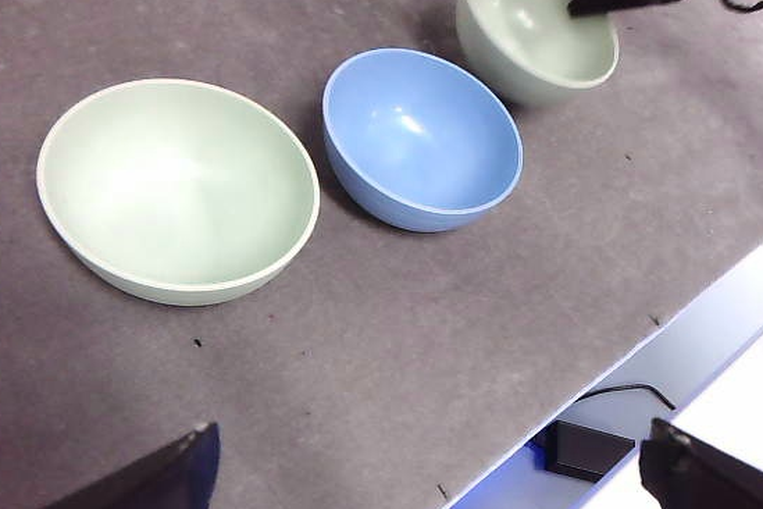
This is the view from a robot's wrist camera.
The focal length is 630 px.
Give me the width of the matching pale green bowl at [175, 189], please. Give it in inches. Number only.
5.4

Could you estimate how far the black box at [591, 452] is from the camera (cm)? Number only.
131.8

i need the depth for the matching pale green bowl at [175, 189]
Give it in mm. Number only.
381

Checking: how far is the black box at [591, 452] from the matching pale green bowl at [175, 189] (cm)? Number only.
111.5

